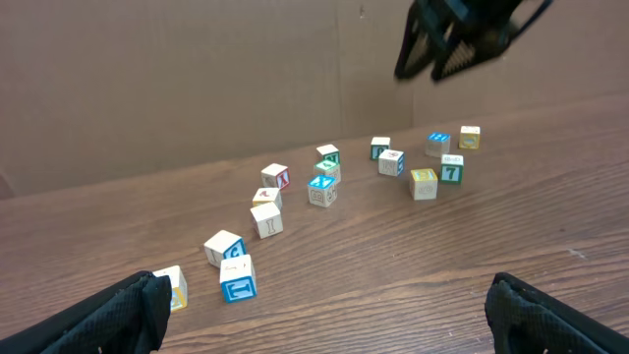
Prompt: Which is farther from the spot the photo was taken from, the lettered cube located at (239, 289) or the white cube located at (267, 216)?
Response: The white cube.

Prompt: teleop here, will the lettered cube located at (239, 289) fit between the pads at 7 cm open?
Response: Yep.

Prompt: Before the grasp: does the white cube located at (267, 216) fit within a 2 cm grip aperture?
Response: Nope.

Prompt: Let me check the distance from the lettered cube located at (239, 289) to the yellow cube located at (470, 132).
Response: 44.8 cm.

